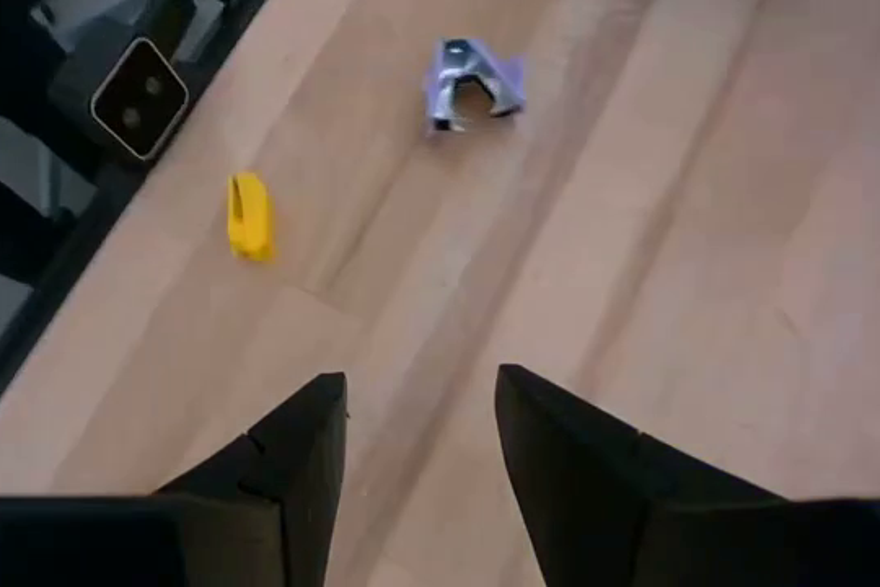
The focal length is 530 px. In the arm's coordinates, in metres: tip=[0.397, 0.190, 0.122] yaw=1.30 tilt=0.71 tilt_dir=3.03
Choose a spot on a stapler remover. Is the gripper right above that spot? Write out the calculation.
Stapler remover: pixel (473, 82)
Where the gripper would land: (432, 435)
Gap right in the image: about 0.026 m
Gap up in the image: about 0.164 m
Image right, in the arm's axes = (cos(yaw), sin(yaw)) = (cos(1.30), sin(1.30)) = (0.267, 0.964)
Image up, in the arm's axes = (-sin(yaw), cos(yaw)) = (-0.964, 0.267)
Move = gap right * image right + gap up * image up = 0.026 * (0.267, 0.964) + 0.164 * (-0.964, 0.267) = (-0.151, 0.069) m
Goal = tip + move = (0.397, 0.190) + (-0.151, 0.069) = (0.246, 0.259) m
Distance to move = sqrt((-0.151)^2 + 0.069^2) = 0.166 m
Lined up (within 0.02 m)? 0.166 >= 0.02, so no
